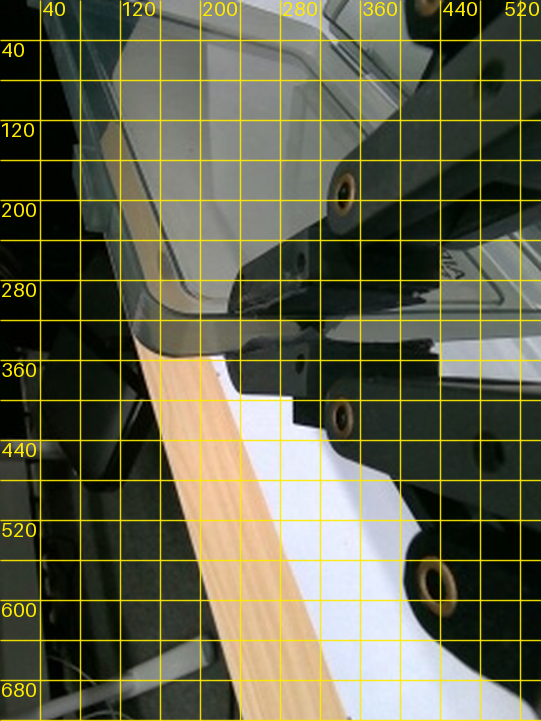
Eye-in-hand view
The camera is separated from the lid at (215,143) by 16 centimeters.
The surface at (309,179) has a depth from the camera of 17 centimeters.
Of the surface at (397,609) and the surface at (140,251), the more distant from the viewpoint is the surface at (397,609).
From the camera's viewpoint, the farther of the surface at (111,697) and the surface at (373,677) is the surface at (111,697).
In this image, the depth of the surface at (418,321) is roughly 11 centimeters.
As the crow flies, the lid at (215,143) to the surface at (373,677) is 23 centimeters.
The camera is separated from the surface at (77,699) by 123 centimeters.
